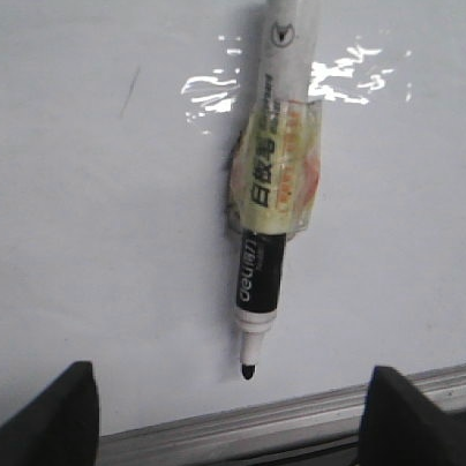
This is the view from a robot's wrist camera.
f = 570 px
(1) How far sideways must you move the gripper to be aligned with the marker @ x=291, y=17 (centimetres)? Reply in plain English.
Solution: Measured sideways from the fingers, the position of the marker @ x=291, y=17 is 1.7cm right.
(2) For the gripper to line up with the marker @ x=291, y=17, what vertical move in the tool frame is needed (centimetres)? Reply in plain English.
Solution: The up/down offset of the marker @ x=291, y=17 from the tool axis, in the tool frame, is 7.4cm up.
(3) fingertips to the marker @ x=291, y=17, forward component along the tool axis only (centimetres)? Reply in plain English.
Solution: The along-axis distance from the fingertips to the marker @ x=291, y=17 works out to 6.8cm.
